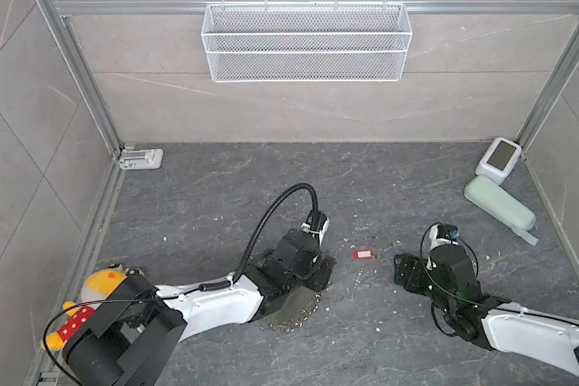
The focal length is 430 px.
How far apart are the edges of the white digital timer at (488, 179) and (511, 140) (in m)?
0.147
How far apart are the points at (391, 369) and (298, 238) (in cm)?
35.8
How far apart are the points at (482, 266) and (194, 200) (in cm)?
72.4
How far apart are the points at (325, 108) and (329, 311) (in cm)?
54.1
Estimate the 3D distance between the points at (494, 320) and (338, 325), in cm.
35.3
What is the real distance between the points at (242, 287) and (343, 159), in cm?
65.7
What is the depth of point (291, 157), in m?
1.209
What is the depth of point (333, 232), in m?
1.048
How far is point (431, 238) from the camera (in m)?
0.843
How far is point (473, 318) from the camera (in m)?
0.662
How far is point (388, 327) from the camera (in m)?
0.896
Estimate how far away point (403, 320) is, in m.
0.907
